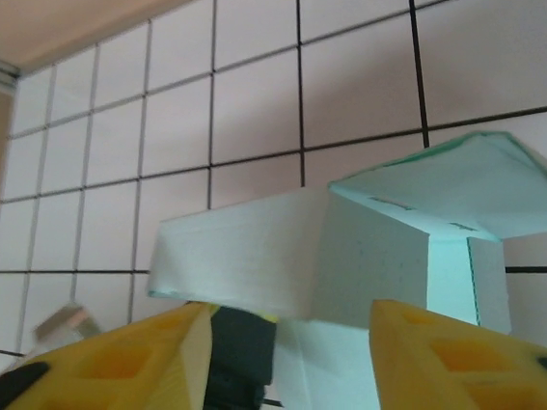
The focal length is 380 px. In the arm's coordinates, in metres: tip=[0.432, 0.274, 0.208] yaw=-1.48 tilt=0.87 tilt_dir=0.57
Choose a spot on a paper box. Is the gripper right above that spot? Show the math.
Paper box: pixel (290, 251)
Going straight down, the gripper lands at: (306, 320)
Offset right in the picture ≈ -0.007 m
Offset up in the picture ≈ 0.020 m
Picture right, in the arm's axes = (cos(yaw), sin(yaw)) = (cos(-1.48), sin(-1.48)) = (0.091, -0.996)
Picture up, in the arm's axes = (-sin(yaw), cos(yaw)) = (0.996, 0.091)
Move = offset right × picture right + offset up × picture up = -0.007 × (0.091, -0.996) + 0.020 × (0.996, 0.091) = (0.019, 0.009) m
Goal = tip + move = (0.432, 0.274) + (0.019, 0.009) = (0.451, 0.283) m
Length of the move = √(0.019² + 0.009²) = 0.021 m
Lined up (within 0.02 m)? 0.021 ≥ 0.02, so no
